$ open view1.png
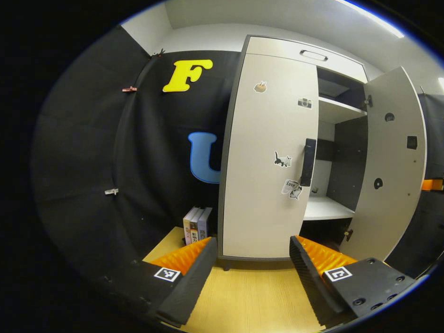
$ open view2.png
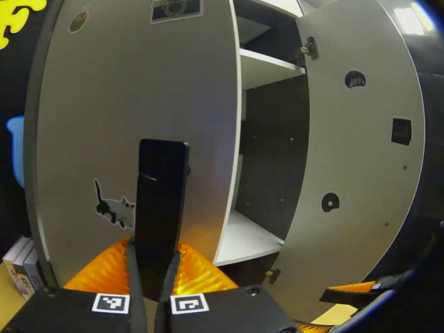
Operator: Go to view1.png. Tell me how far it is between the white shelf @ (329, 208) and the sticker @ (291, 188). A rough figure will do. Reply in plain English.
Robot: The estimated distance from the sticker @ (291, 188) to the white shelf @ (329, 208) is 26 cm.
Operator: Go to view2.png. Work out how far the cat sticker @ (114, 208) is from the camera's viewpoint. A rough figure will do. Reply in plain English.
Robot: In camera coordinates, the cat sticker @ (114, 208) has a depth of 16 cm.
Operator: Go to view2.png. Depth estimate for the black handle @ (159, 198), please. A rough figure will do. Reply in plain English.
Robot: Along the camera's viewing axis, the black handle @ (159, 198) is 11 cm out.
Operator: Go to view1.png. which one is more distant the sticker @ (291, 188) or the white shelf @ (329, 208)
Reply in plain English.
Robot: Of the two, the sticker @ (291, 188) and the white shelf @ (329, 208), the farther is the white shelf.
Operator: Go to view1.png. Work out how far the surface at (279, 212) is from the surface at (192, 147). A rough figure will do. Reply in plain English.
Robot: The surface at (279, 212) and the surface at (192, 147) sit about 60 cm from each other.
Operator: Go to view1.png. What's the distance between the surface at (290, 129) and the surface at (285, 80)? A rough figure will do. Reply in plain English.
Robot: Between the surface at (290, 129) and the surface at (285, 80), the distance is 18 cm.
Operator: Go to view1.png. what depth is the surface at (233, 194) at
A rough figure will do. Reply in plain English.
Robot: The z-distance from the camera to the surface at (233, 194) is 42 cm.
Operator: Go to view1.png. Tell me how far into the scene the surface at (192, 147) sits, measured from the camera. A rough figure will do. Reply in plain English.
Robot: The surface at (192, 147) lies at roughly 82 cm from the camera.
